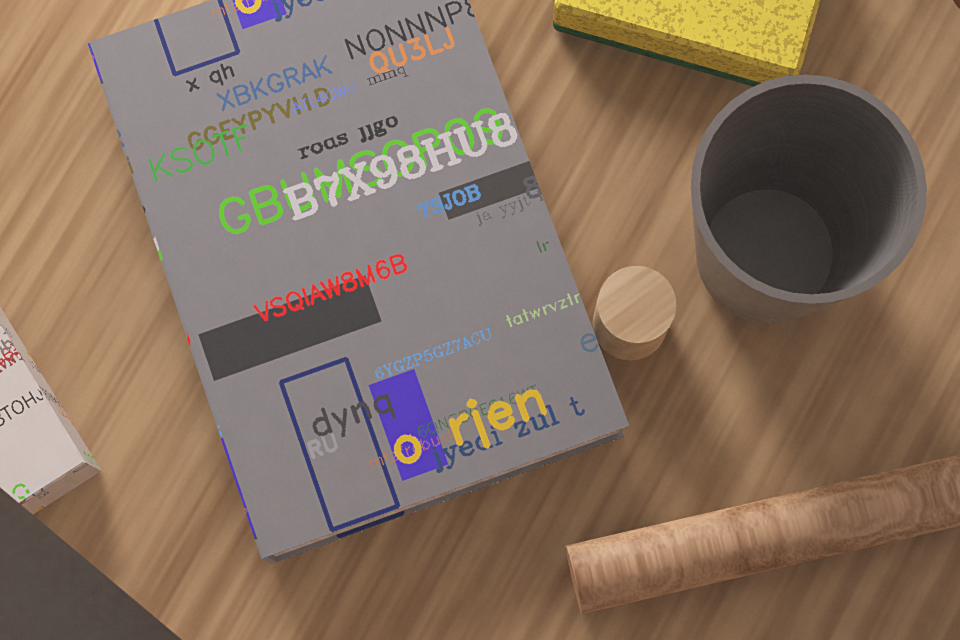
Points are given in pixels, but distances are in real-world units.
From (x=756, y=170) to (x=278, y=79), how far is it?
7.04 inches

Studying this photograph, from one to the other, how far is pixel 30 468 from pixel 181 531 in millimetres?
61

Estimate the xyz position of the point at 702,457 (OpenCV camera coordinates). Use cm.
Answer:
(8.2, 5.1, 71.0)

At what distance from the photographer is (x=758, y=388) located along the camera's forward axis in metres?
0.715

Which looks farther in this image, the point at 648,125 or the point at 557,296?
the point at 648,125

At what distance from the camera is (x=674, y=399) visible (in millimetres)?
714

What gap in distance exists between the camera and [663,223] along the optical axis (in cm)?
72.7

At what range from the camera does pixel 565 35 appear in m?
0.740

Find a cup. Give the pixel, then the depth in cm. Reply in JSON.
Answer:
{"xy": [803, 197], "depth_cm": 72.1}

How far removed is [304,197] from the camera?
697mm

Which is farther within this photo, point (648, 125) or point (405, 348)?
point (648, 125)

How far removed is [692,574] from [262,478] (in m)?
0.156

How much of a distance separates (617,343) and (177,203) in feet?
0.550

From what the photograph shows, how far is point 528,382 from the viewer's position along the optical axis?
684 mm

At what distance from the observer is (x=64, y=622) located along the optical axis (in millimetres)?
409

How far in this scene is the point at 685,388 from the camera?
71.5 centimetres

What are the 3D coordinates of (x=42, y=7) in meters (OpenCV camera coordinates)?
(-0.170, -0.121, 0.745)
